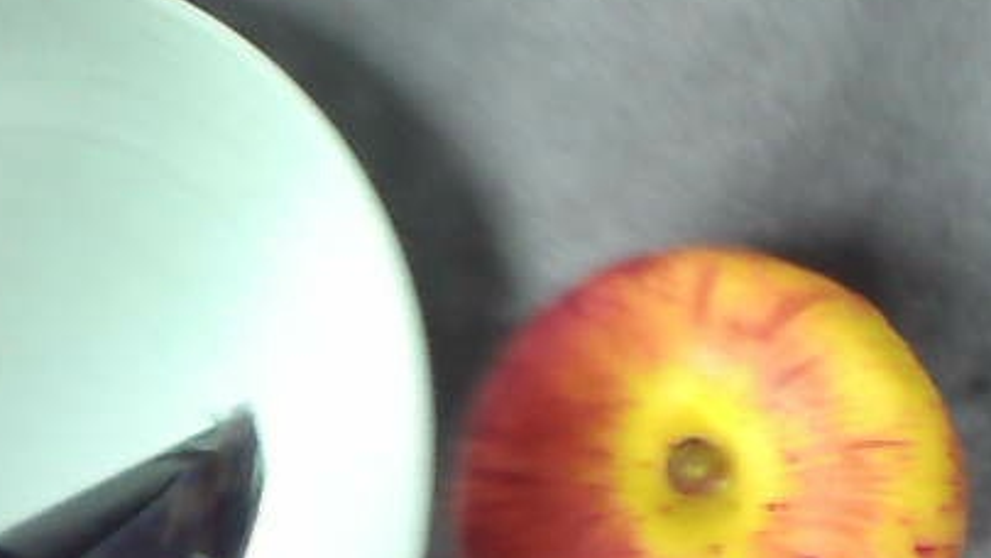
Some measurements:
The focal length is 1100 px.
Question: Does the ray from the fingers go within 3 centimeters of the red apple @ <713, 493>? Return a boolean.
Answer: true

